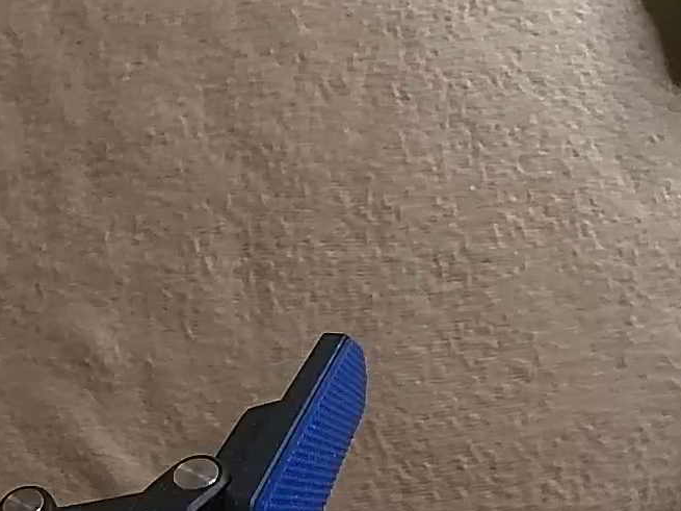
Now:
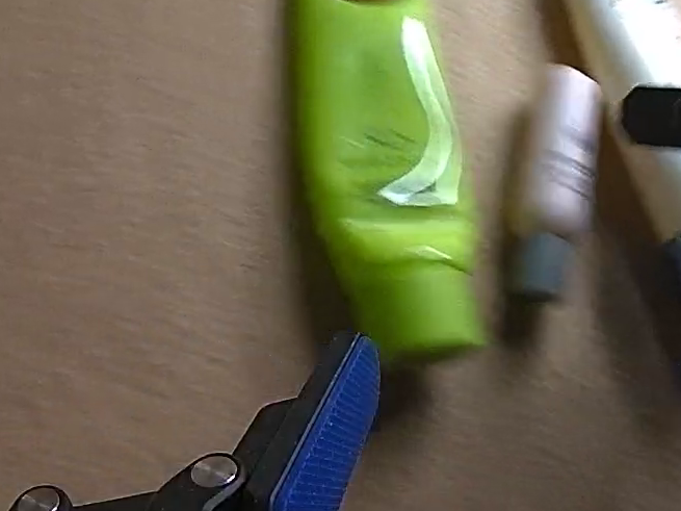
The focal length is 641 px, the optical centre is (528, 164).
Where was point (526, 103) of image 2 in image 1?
out of view
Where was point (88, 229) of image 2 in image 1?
out of view
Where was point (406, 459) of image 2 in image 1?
out of view
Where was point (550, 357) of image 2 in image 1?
out of view
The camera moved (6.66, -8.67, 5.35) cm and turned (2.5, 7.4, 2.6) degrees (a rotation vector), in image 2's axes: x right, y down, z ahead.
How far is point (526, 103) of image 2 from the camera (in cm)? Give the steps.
Match in image 1: out of view, so can't triangulate
Estimated depth ≈ 21.4 cm
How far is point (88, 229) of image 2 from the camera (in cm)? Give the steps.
Match in image 1: out of view, so can't triangulate
Estimated depth ≈ 13.9 cm
